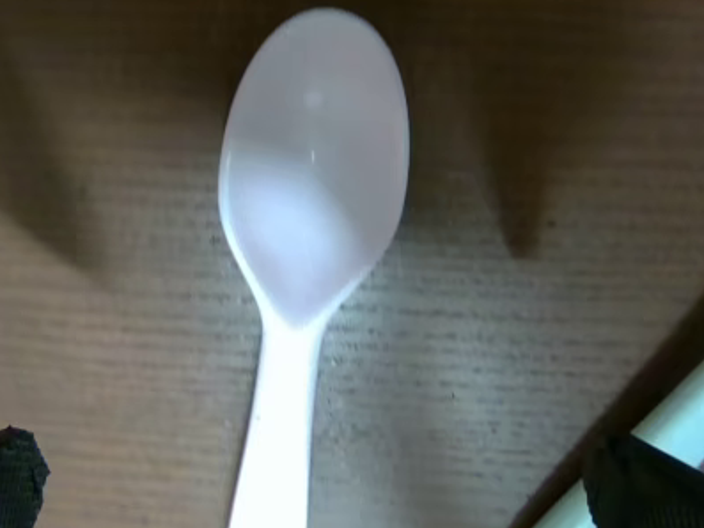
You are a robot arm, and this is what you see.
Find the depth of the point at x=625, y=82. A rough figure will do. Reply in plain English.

Around 10cm.

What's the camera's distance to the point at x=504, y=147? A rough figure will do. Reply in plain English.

It's roughly 11cm from the lens.

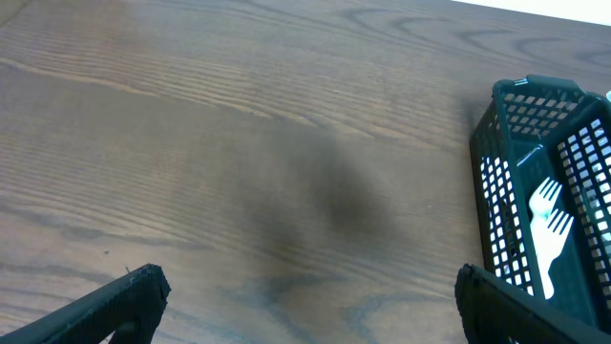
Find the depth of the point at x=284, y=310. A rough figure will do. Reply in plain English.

Around 30cm.

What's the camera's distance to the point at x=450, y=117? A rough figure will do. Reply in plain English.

It's roughly 43cm from the lens.

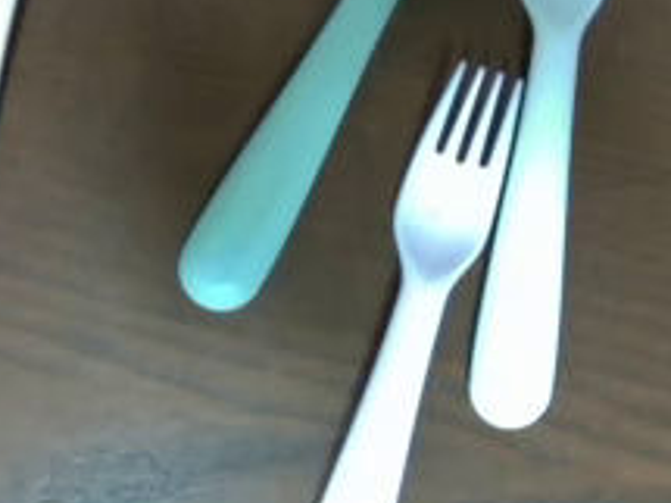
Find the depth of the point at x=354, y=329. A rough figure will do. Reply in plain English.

Around 27cm.

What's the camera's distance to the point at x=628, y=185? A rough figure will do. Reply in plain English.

It's roughly 28cm from the lens.

